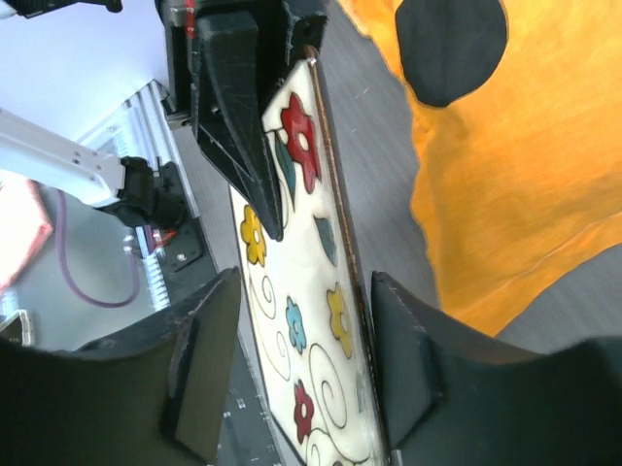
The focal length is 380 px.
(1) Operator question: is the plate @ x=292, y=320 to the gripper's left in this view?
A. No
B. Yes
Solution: B.
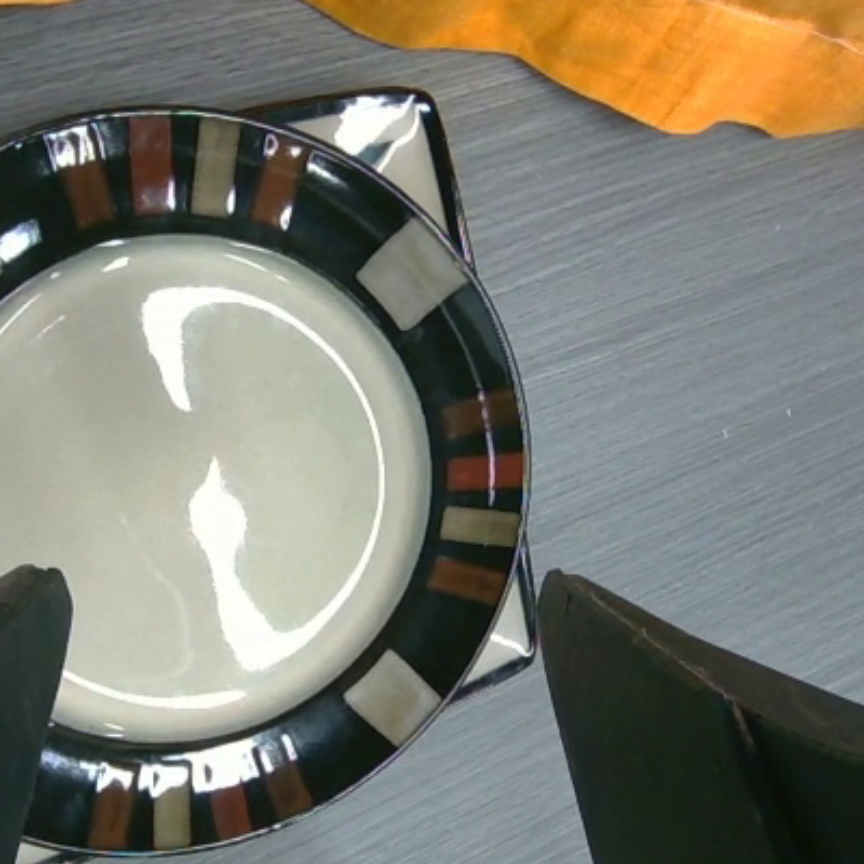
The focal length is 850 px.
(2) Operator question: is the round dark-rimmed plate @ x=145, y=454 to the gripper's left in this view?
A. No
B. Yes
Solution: B.
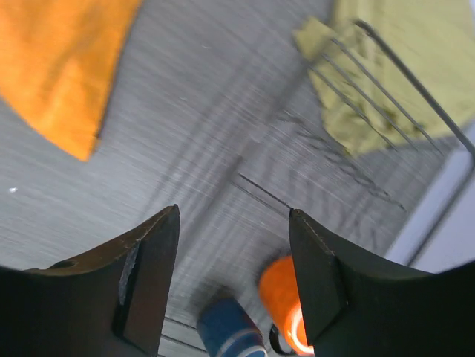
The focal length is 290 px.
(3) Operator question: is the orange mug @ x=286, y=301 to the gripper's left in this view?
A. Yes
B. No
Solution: B.
